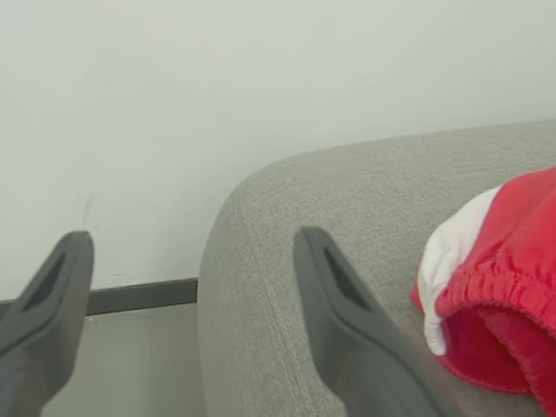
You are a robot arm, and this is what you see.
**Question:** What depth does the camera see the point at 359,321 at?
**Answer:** approximately 8.5 cm

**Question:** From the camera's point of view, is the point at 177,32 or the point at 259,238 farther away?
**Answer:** the point at 177,32

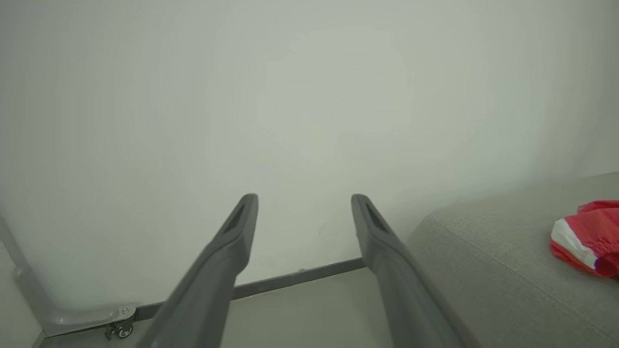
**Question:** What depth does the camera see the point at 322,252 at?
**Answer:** approximately 78.6 cm

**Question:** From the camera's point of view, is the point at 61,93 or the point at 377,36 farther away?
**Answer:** the point at 377,36

